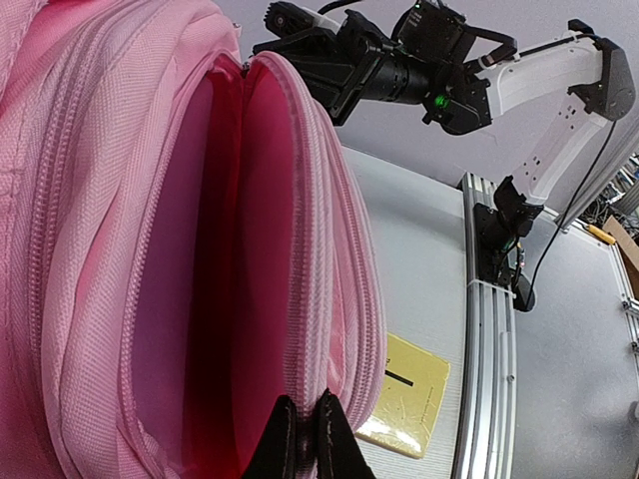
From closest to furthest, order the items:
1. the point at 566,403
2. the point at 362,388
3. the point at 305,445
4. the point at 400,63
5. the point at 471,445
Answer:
the point at 305,445 < the point at 362,388 < the point at 400,63 < the point at 471,445 < the point at 566,403

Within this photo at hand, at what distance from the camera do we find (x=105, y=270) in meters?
0.081

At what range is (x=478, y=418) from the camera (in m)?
0.399

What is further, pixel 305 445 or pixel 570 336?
pixel 570 336

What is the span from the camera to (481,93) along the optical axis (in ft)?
1.064

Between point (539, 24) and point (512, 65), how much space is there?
317 mm

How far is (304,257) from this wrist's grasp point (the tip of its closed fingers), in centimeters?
4.6

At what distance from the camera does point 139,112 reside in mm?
98

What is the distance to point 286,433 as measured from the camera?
70 mm

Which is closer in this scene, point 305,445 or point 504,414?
point 305,445

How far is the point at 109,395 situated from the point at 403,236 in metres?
0.573

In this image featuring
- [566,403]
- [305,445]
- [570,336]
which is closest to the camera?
[305,445]

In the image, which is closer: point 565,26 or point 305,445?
point 305,445

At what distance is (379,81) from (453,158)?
1.618 ft

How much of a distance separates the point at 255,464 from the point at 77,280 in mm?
64

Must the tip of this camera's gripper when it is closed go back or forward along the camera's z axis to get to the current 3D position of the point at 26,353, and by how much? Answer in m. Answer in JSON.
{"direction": "back", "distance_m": 0.017}

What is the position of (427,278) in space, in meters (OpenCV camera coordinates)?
(0.198, 0.077, 0.550)

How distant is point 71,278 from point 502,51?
16.54 inches

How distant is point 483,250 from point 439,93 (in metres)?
0.375

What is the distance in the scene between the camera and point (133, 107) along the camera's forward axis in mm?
95

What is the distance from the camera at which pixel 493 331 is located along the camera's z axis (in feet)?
1.628

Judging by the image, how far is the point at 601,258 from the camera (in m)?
0.688

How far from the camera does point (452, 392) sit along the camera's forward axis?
430 mm

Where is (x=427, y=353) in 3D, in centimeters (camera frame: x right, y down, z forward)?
(16.9, 17.5, 45.2)

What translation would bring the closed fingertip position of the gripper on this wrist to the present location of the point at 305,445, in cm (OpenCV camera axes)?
(-0.2, 0.1, -2.0)

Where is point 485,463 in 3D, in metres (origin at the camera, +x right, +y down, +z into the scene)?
(0.244, 0.322, 0.356)

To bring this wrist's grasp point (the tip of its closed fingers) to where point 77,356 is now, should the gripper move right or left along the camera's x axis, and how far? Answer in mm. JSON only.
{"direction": "left", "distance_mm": 62}
